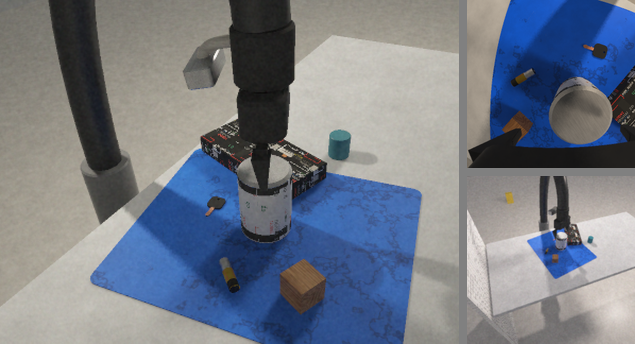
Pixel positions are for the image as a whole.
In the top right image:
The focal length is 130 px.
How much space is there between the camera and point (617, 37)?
0.726 feet

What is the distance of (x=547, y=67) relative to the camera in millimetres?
248

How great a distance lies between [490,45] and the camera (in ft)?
0.854

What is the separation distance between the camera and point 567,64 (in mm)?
243

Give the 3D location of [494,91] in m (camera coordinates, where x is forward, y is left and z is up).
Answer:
(0.271, 0.121, -0.015)

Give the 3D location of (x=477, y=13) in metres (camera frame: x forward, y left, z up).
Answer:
(0.255, 0.180, 0.164)

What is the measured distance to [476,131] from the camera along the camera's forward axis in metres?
0.300

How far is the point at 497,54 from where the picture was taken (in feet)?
0.849

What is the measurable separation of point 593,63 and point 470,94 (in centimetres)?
28.4

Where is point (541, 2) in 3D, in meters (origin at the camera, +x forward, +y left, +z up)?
(0.232, 0.024, 0.160)

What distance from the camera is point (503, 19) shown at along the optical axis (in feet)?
0.815

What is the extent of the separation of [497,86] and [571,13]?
0.207 meters

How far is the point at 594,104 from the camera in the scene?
13.6 cm

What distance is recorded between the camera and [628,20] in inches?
8.34
